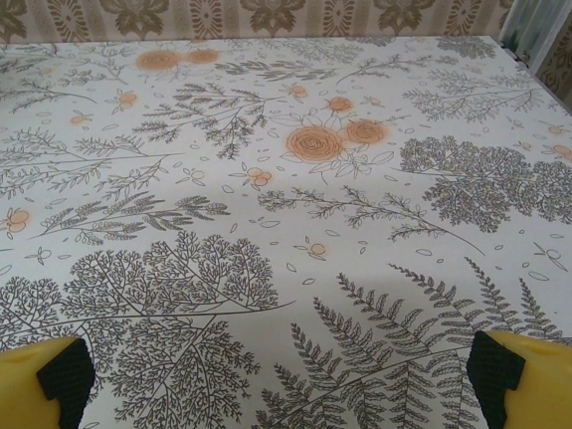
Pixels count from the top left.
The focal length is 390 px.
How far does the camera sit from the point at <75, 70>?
roughly 33.4 cm
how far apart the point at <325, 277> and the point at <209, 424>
roughly 8.7 cm
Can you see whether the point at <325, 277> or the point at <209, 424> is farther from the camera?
the point at <325, 277>
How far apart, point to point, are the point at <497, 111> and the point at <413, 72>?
roughly 8.1 cm
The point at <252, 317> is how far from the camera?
roughly 18.8 cm
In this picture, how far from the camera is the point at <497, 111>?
roughly 31.2 cm
